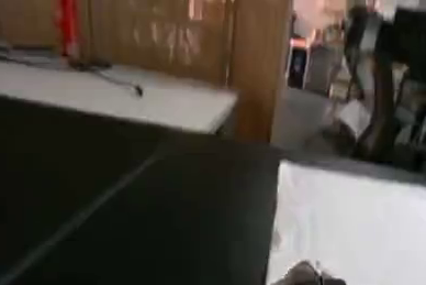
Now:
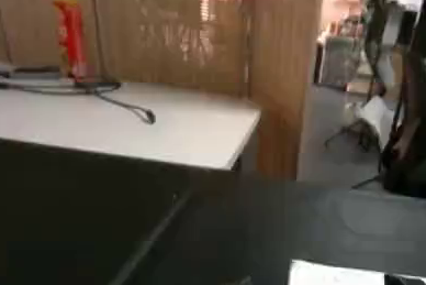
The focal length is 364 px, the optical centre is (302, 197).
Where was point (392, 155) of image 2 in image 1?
[363, 149]
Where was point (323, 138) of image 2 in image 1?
[303, 137]
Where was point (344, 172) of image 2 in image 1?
hidden
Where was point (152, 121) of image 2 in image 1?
[140, 95]
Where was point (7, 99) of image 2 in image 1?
[6, 69]
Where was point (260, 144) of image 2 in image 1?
[237, 128]
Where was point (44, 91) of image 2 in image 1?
[41, 67]
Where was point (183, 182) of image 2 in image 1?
[166, 137]
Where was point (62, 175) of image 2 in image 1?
[64, 126]
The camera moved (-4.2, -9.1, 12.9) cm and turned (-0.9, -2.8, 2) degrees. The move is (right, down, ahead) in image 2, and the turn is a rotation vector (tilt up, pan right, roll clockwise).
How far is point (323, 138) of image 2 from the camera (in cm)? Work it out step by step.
Match in image 1: (303, 137)
Lens distortion: small
Corrected for the turn = (303, 137) rotated by (0.9, 2.8, -2) degrees = (319, 131)
Disparity in y = 131 - 138 = -7 px, too small to triangulate
Estimated depth ≈ 377.0 cm
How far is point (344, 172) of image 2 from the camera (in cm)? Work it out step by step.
Match in image 1: hidden, so can't triangulate
Estimated depth ≈ 298.1 cm
